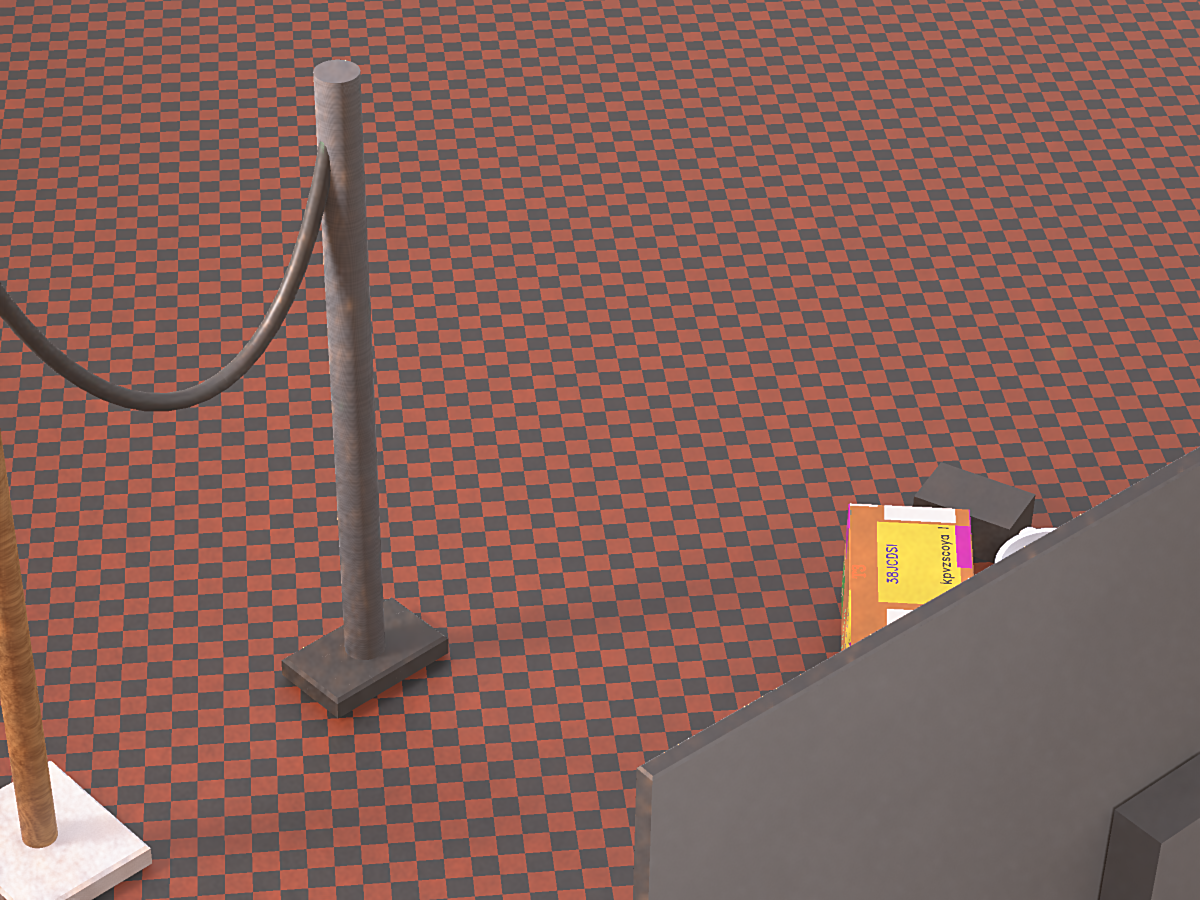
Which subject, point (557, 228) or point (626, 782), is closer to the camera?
point (626, 782)

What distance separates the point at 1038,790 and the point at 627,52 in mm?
1201

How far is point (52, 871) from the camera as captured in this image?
1492 millimetres

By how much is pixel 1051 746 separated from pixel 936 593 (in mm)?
498

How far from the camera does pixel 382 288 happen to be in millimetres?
1956

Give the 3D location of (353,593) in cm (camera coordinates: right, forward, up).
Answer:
(-13.8, 159.9, -8.0)

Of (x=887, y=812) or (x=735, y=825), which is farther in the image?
(x=887, y=812)

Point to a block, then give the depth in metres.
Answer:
(984, 504), 1.726 metres

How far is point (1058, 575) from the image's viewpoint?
1042 millimetres

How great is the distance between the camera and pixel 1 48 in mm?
2213

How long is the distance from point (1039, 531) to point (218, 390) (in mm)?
462

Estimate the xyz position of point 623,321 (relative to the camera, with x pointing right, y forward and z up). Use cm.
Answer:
(1.6, 192.8, 8.7)

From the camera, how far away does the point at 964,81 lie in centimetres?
219.1

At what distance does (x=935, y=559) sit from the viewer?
1.623m

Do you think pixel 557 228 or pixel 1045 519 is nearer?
pixel 1045 519

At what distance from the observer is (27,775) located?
4.835ft

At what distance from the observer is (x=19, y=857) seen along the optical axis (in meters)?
1.500

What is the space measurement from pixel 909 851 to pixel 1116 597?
12.4 centimetres
